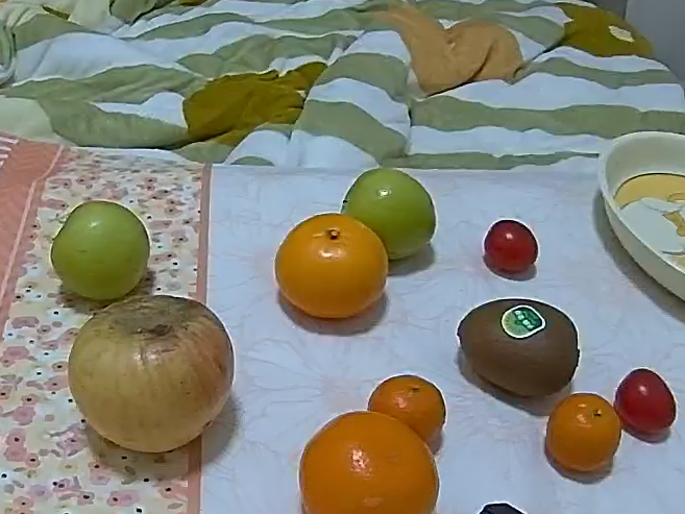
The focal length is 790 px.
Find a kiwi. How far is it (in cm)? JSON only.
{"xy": [519, 342], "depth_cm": 36.0}
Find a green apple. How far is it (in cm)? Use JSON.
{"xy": [102, 248], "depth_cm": 40.3}
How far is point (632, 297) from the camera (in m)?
0.438
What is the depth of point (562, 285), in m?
0.445
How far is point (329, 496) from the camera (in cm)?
30.6
